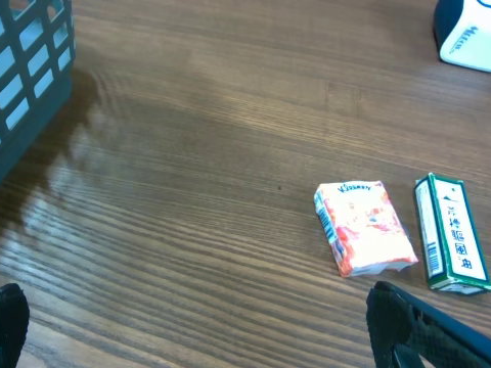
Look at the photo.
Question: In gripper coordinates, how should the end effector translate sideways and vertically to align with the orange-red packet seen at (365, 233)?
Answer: right 12.3 cm / down 6.7 cm

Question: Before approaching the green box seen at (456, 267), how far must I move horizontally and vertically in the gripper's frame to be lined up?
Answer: right 18.8 cm / down 8.6 cm

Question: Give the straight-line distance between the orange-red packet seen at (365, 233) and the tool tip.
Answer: about 19.3 cm

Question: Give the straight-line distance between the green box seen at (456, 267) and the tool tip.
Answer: about 23.8 cm

